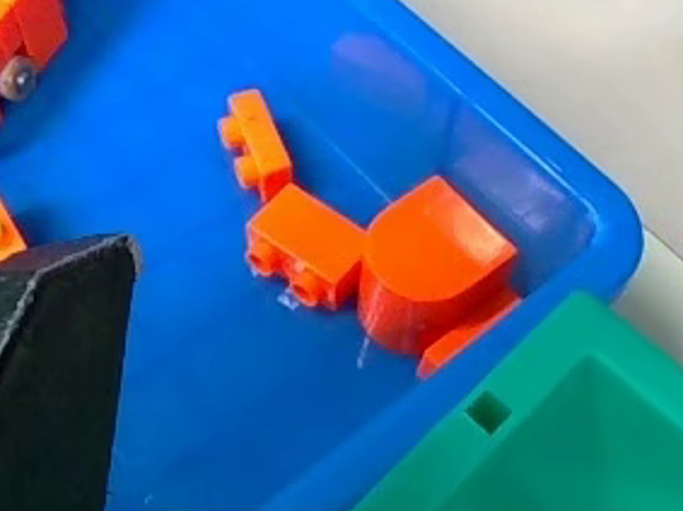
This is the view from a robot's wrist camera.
> Seen from the camera, which is farther off, the spot at (206, 54) or the spot at (266, 336)?
The spot at (206, 54)
> Seen from the camera, which is farther off, the spot at (73, 6) or the spot at (418, 307)?
The spot at (73, 6)
> Seen from the camera, which is farther off, the spot at (324, 119) or the spot at (481, 406)?
The spot at (324, 119)
> Work out how far the spot at (406, 500) is from the camera's viewpoint.
15.3 centimetres
> Distance from the spot at (324, 119) to the spot at (406, 500)?
13.7 centimetres
